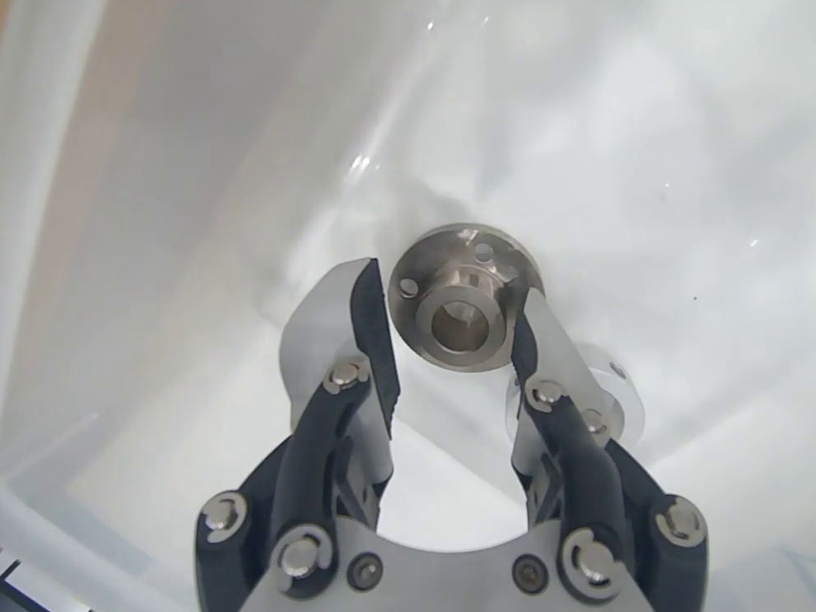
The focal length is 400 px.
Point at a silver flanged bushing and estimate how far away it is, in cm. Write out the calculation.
Location: (458, 287)
Edges: (428, 360), (494, 229)
Span in the image = sqrt((494 - 428)^2 + (360 - 229)^2) = 147 px
Real span ≈ 5.0 cm
Depth = focal length * real span / span in the image = 400 * 5.0 / 147 = 13.6 cm
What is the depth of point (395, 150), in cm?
13.2
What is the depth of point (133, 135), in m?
0.143
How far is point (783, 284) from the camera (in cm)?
13.0
